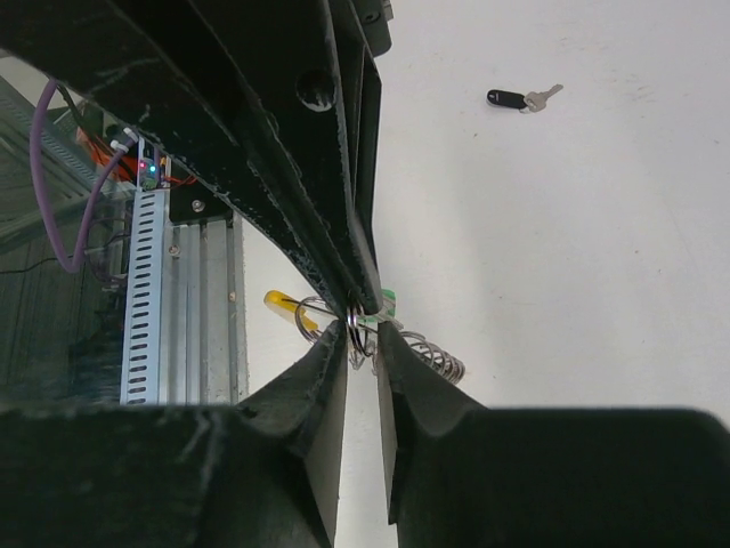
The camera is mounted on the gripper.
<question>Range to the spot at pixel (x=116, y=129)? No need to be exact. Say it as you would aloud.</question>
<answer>Thirty-three inches.</answer>
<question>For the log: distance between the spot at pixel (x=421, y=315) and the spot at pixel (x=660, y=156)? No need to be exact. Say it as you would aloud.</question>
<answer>Thirteen inches.</answer>
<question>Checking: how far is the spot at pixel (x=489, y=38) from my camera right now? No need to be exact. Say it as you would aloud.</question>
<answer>Twenty-two inches.</answer>
